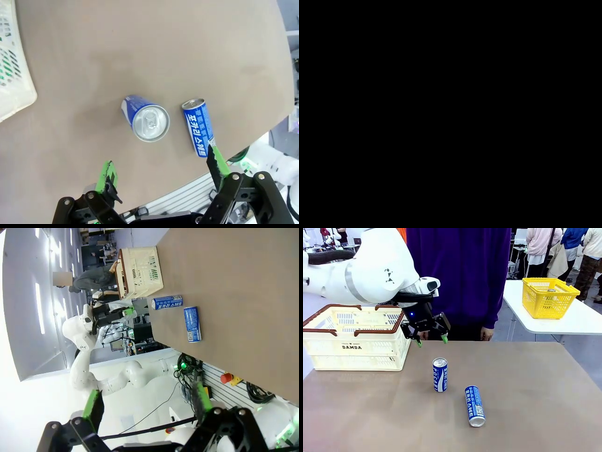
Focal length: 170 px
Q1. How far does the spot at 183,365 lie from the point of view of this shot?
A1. Around 42.4 inches

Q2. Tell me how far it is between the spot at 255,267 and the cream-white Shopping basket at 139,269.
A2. Around 25.5 inches

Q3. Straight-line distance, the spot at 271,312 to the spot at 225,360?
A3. Around 9.8 inches

